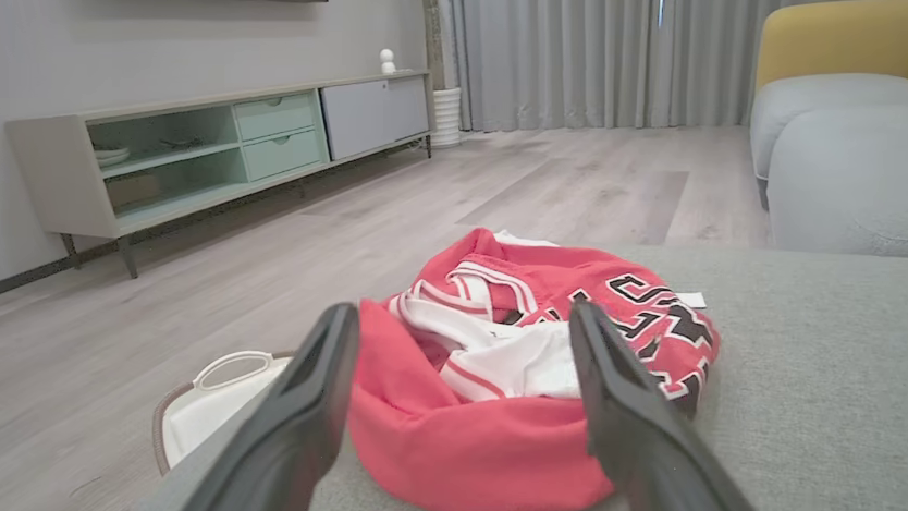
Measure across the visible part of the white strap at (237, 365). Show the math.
Actual size ≈ 11.9 cm
Opposite edges: (192, 384), (269, 353)
Size in pixels = √((269 − 192)² + (384 − 353)²) = 83 px
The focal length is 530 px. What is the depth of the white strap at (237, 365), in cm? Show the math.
Depth = focal length × actual size ÷ size in pixels = 530 × 11.9 ÷ 83 = 76.0 cm
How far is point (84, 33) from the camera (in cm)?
174.2
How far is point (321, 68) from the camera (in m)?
2.777
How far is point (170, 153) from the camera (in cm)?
183.0
